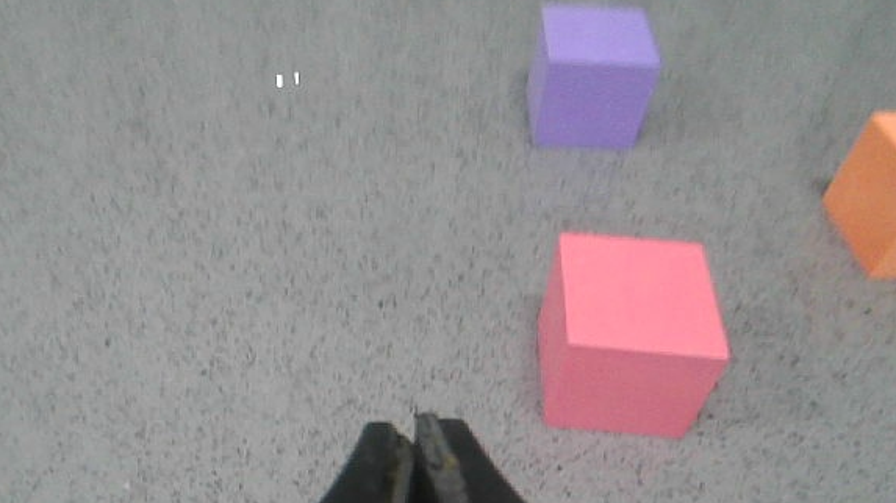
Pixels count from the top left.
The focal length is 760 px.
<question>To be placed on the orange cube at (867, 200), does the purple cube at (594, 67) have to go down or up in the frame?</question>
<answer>down</answer>
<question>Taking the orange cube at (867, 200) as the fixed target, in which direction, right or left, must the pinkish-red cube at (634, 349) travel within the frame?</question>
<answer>right</answer>
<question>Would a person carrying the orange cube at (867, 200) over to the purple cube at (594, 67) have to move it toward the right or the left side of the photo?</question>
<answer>left</answer>
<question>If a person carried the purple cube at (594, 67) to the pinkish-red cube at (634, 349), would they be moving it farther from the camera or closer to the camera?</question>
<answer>closer</answer>
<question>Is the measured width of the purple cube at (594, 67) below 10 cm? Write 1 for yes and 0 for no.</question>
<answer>1</answer>
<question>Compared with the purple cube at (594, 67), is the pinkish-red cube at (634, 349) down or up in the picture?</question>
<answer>down</answer>
